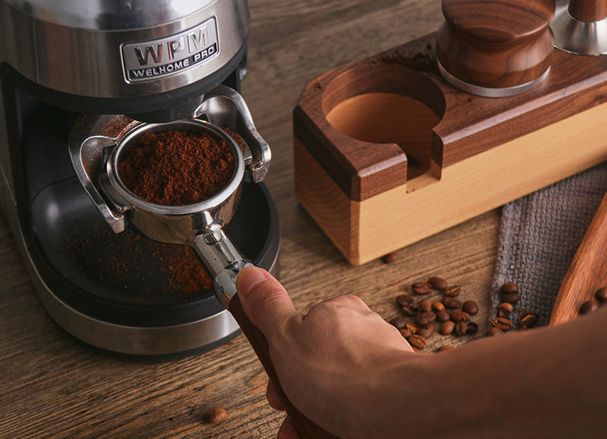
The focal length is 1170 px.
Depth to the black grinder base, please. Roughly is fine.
Roughly 63 centimeters
